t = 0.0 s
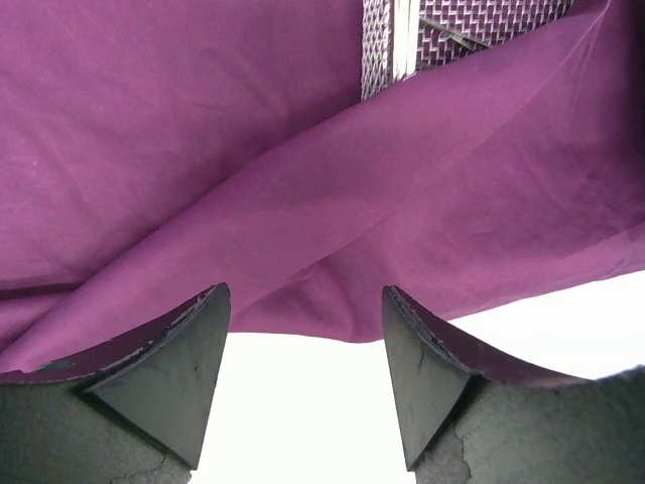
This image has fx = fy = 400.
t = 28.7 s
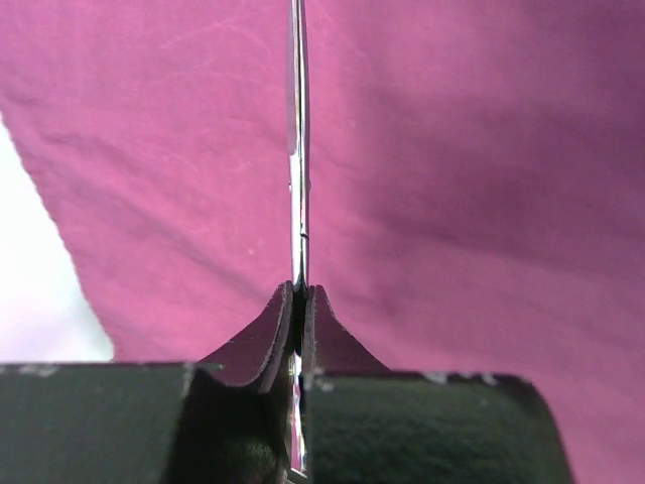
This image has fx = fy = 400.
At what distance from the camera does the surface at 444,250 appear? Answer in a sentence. It's roughly 0.16 m from the lens.
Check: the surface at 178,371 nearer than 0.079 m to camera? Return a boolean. True
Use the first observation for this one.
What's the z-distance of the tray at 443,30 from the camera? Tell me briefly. Depth: 0.23 m.
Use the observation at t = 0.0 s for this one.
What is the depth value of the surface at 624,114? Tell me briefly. About 0.29 m from the camera.
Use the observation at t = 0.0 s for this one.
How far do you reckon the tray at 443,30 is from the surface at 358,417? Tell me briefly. Around 0.32 m.
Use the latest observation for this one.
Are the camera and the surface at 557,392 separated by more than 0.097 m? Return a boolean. True
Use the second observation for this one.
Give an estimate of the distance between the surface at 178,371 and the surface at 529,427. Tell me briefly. Close to 0.03 m.
